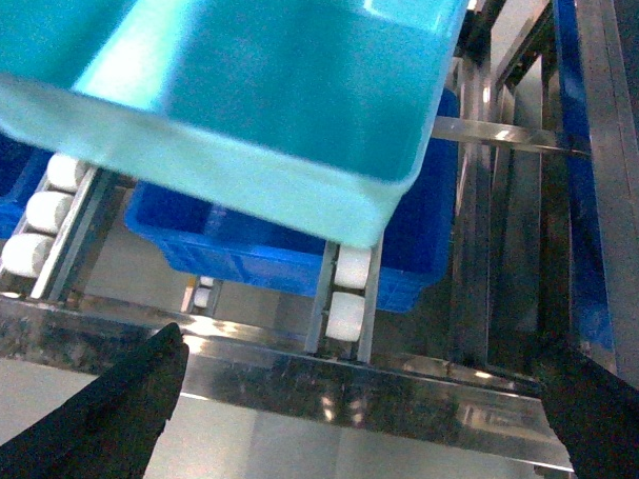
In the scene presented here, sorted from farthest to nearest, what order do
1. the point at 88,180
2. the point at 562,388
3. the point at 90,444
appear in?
the point at 88,180
the point at 562,388
the point at 90,444

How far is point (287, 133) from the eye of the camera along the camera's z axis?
1.084 ft

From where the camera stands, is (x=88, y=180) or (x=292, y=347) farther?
(x=88, y=180)

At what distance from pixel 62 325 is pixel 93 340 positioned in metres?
0.02

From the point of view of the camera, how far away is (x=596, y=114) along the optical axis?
366 millimetres

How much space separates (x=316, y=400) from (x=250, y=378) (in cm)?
4.1

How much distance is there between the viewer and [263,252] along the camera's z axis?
1.844 ft

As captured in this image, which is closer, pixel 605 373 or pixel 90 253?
pixel 605 373

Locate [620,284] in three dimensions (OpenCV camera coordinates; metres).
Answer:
(0.198, 0.030, 0.276)

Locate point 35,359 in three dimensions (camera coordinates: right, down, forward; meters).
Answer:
(-0.174, 0.074, 0.258)

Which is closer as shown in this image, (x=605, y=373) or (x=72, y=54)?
(x=605, y=373)

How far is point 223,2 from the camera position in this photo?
0.38 meters

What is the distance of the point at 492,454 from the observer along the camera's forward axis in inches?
9.15

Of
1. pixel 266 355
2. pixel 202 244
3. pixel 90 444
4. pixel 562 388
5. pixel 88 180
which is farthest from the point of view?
pixel 202 244

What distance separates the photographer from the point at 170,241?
582 millimetres

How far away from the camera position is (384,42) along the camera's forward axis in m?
0.36

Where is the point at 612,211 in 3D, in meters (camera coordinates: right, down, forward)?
(0.212, -0.021, 0.305)

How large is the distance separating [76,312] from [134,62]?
0.678 ft

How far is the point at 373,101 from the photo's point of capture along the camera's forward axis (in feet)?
1.12

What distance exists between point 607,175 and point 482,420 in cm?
21.9

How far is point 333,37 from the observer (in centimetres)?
36.6

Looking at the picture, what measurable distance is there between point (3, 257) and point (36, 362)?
0.08 metres

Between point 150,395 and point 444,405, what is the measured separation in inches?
7.94
